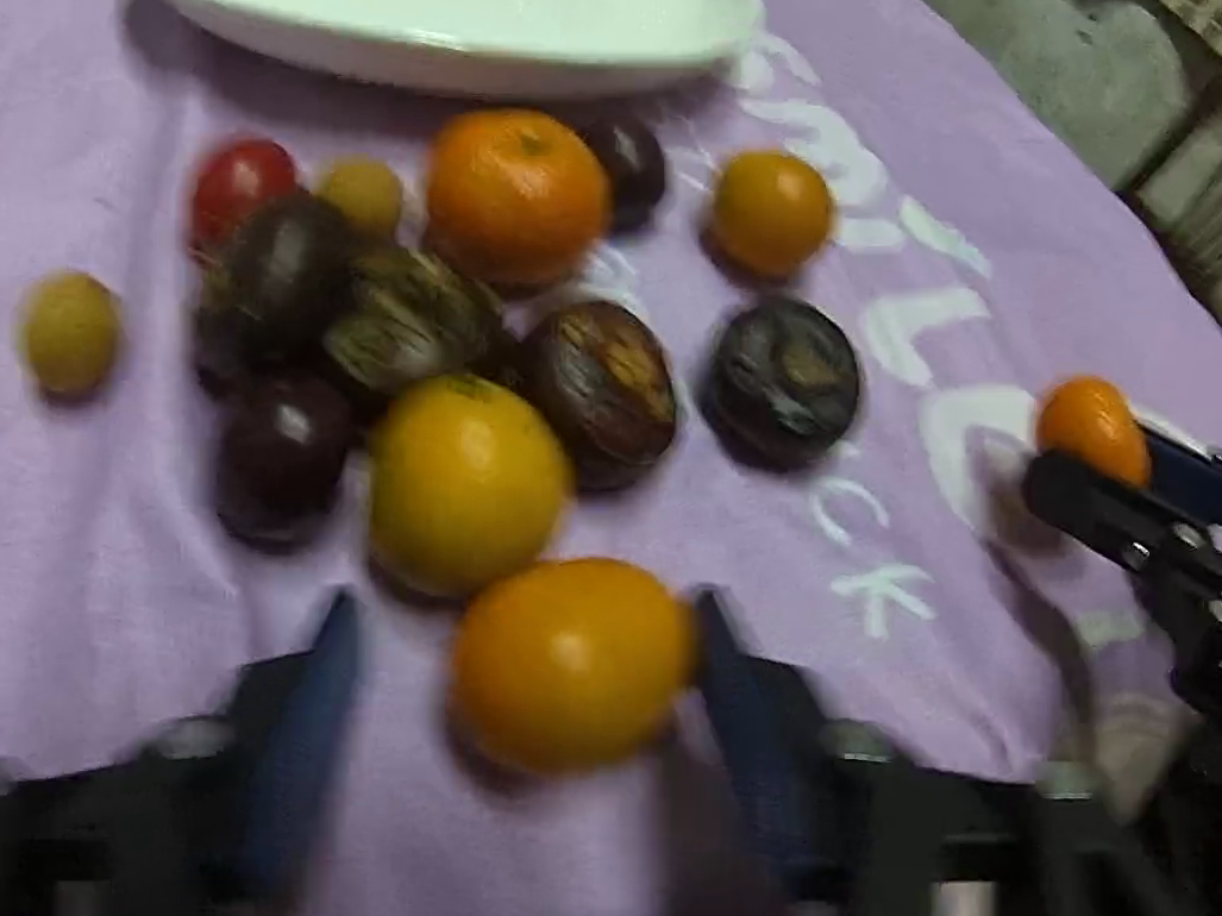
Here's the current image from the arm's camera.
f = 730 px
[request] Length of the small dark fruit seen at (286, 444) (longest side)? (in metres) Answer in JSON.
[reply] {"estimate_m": 0.031}
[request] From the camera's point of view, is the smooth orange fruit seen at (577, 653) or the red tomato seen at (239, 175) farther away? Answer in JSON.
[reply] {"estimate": "red tomato"}
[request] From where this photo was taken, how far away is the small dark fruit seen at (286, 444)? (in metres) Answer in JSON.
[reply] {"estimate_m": 0.117}
